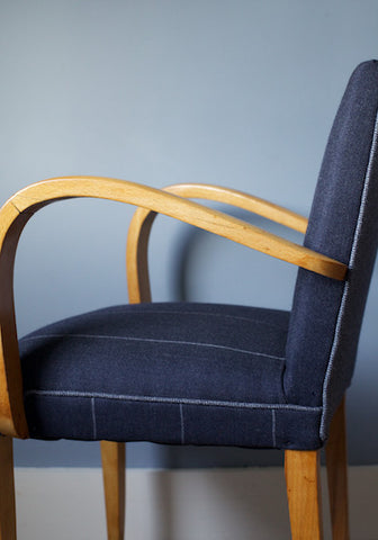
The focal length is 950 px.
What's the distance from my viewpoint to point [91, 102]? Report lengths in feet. 6.9 ft
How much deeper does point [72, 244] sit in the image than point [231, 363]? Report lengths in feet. 2.2 ft
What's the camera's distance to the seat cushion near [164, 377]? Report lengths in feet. 4.8 ft
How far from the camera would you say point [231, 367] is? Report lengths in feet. 4.8 ft
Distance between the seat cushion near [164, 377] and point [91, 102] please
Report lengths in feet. 2.8 ft
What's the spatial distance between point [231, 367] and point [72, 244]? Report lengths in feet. 2.6 ft
